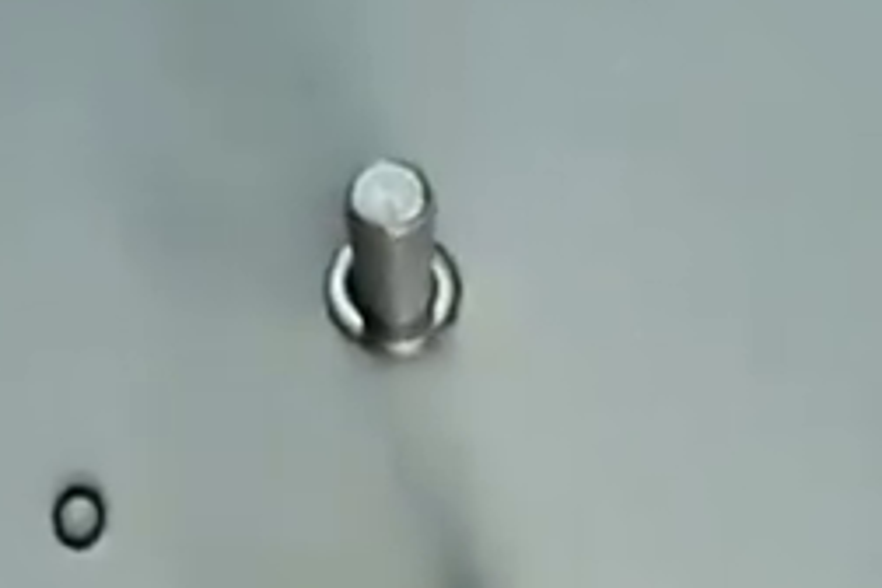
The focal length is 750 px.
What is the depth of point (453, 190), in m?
0.219
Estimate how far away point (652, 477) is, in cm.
19.6
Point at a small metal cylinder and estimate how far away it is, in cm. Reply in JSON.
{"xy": [390, 204], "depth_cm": 14.5}
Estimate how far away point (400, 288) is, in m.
0.171
